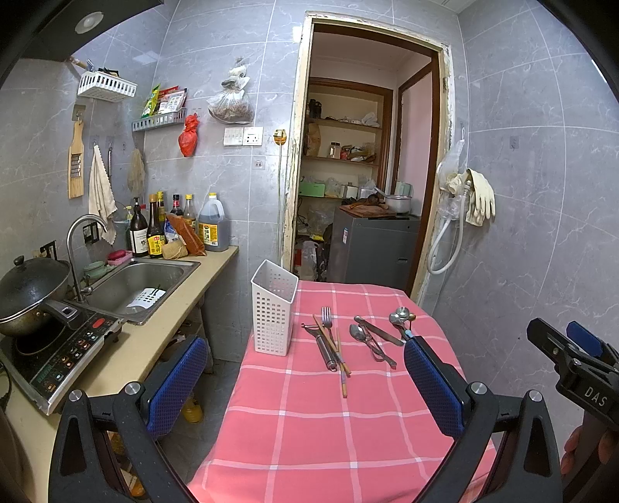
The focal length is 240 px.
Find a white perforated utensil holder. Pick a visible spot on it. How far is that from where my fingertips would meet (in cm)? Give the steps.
Where the fingertips would meet: at (304, 331), depth ≈ 13.1 cm
White perforated utensil holder: at (272, 309), depth ≈ 43.2 cm
Forward = object depth - fingertip depth = 43.2 - 13.1 = 30.1 cm
Right of the fingertips ≈ -6.0 cm
Down from the fingertips ≈ 3.9 cm
Distance = √(forward² + right² + down²) = √(30.1² + (-6.0)² + 3.9²) = 30.9 cm
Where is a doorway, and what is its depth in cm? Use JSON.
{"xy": [373, 172], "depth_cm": 218.3}
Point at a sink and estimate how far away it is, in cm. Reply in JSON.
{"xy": [135, 282], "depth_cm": 80.0}
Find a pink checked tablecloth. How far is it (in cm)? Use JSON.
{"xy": [328, 426], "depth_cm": 30.7}
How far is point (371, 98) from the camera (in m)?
1.841
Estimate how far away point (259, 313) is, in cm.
43.8
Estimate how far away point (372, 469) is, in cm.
22.7
